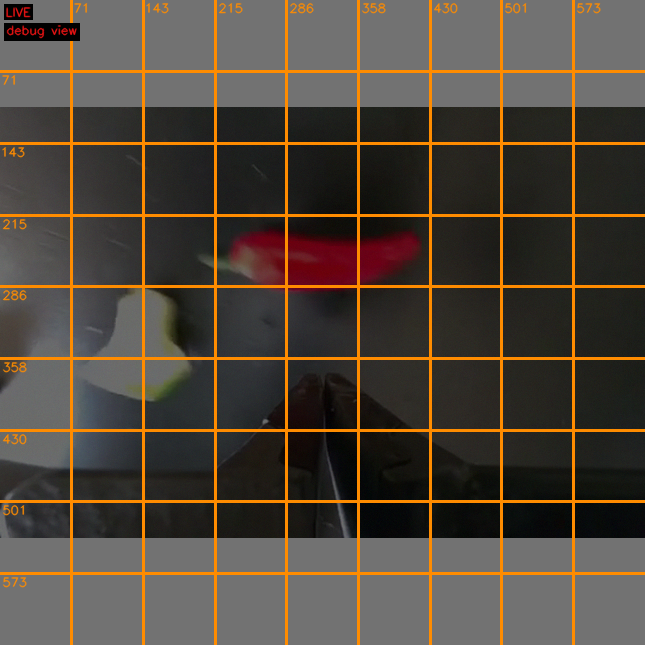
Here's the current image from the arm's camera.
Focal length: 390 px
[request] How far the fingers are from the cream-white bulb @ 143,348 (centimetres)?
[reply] 6.5 centimeters.
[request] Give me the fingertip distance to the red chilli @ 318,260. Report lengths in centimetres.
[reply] 3.7 centimeters.
